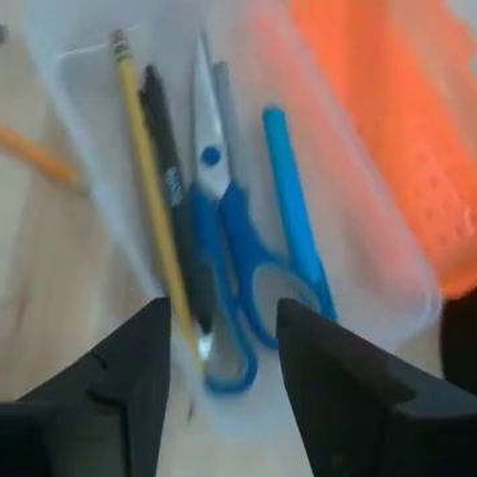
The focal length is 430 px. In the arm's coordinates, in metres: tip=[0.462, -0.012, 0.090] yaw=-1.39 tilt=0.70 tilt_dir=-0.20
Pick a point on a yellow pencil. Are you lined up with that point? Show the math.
Yellow pencil: pixel (158, 220)
Where the gripper would land, going straight down: (141, 338)
Offset right in the picture ≈ 0.004 m
Offset up in the picture ≈ 0.053 m
Picture right, in the arm's axes = (cos(yaw), sin(yaw)) = (cos(-1.39), sin(-1.39)) = (0.180, -0.984)
Picture up, in the arm's axes = (-sin(yaw), cos(yaw)) = (0.984, 0.180)
Move = offset right * picture right + offset up * picture up = 0.004 * (0.180, -0.984) + 0.053 * (0.984, 0.180) = (0.053, 0.006) m
Goal = tip + move = (0.462, -0.012) + (0.053, 0.006) = (0.515, -0.006) m
Distance to move = sqrt(0.053^2 + 0.006^2) = 0.053 m
Lined up (within 0.02 m)? 0.053 >= 0.02, so no
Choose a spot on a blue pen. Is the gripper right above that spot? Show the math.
Blue pen: pixel (294, 199)
Where the gripper would land, going straight down: (141, 338)
Offset right in the picture ≈ 0.074 m
Offset up in the picture ≈ 0.071 m
Picture right, in the arm's axes = (cos(yaw), sin(yaw)) = (cos(-1.39), sin(-1.39)) = (0.180, -0.984)
Picture up, in the arm's axes = (-sin(yaw), cos(yaw)) = (0.984, 0.180)
Move = offset right * picture right + offset up * picture up = 0.074 * (0.180, -0.984) + 0.071 * (0.984, 0.180) = (0.083, -0.060) m
Goal = tip + move = (0.462, -0.012) + (0.083, -0.060) = (0.545, -0.072) m
Distance to move = sqrt(0.083^2 + (-0.060)^2) = 0.102 m
Lined up (within 0.02 m)? 0.102 >= 0.02, so no
